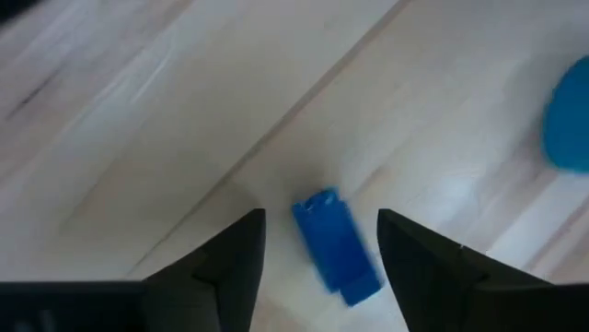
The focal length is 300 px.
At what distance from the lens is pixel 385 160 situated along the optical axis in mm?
122

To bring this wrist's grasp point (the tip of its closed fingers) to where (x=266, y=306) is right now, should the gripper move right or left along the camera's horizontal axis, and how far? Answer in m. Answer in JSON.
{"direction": "left", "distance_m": 0.023}

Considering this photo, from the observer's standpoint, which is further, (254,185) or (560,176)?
(560,176)

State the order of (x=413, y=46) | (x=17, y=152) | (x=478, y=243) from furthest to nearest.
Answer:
(x=478, y=243) > (x=413, y=46) > (x=17, y=152)

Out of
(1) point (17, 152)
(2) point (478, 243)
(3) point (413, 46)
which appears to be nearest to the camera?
(1) point (17, 152)

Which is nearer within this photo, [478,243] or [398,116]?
[398,116]

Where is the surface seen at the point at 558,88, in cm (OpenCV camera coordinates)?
(12.7, -3.9, 14.3)

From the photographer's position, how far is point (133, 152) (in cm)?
9.1

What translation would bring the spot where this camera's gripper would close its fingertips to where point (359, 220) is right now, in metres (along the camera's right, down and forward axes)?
(0.016, 0.003, 0.016)

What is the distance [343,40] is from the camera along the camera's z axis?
10.2 centimetres

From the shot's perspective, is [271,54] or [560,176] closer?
[271,54]

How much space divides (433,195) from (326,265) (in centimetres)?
6.4

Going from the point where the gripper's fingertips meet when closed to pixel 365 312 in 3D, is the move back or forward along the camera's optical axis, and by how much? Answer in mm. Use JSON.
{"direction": "forward", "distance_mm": 33}

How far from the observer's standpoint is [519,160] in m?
0.15

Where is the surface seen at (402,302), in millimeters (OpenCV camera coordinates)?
(31, 39, 87)

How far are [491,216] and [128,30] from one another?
0.578ft

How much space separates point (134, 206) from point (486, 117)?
5.79 inches

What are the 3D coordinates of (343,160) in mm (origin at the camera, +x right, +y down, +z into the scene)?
(18, -4, 115)

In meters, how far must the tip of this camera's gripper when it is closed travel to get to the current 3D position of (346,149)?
0.03

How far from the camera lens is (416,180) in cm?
13.0

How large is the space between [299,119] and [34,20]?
0.251 feet

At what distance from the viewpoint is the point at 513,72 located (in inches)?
5.17

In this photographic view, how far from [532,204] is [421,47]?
4.55 inches

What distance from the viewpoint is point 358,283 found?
0.355ft

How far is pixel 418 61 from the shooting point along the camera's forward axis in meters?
0.11

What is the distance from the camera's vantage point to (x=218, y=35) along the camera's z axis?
0.293 feet
